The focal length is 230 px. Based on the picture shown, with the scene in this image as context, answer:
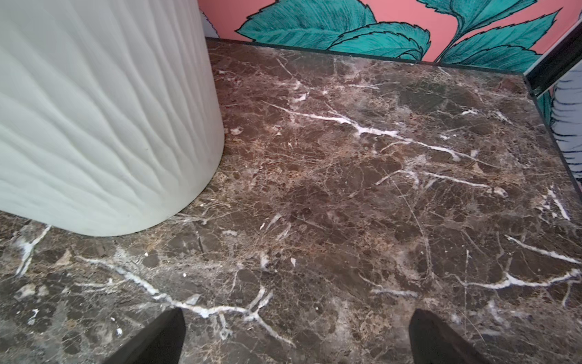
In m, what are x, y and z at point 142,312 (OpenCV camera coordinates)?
(-0.139, 0.114, 0.216)

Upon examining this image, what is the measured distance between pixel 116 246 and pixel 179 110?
0.523ft

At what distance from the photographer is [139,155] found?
0.559 feet

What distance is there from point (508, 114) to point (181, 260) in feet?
1.592

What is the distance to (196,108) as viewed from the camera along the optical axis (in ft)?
0.661

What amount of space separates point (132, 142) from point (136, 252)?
0.133m

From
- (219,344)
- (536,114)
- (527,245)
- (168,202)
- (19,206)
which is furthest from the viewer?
(536,114)

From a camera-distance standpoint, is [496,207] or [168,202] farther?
[496,207]

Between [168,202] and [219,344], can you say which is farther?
[168,202]

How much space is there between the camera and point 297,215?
264 mm

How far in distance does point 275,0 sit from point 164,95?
0.310m

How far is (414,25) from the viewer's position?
38.6 centimetres

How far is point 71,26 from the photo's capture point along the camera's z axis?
102 millimetres

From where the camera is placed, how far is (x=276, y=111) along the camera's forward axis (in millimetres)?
332

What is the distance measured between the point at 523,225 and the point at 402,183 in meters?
0.145

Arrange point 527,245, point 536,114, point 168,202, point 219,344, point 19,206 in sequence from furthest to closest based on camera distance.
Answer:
point 536,114, point 527,245, point 168,202, point 219,344, point 19,206

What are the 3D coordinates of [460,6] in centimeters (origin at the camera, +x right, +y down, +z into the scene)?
(25.8, -24.9, 35.8)

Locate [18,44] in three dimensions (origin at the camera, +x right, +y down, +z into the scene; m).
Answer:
(-0.105, -0.050, 0.094)

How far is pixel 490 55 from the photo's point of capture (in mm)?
409

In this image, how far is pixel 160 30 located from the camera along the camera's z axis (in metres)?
0.140

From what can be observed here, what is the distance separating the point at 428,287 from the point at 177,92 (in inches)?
11.13

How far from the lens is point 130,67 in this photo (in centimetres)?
13.2

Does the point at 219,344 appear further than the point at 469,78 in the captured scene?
No
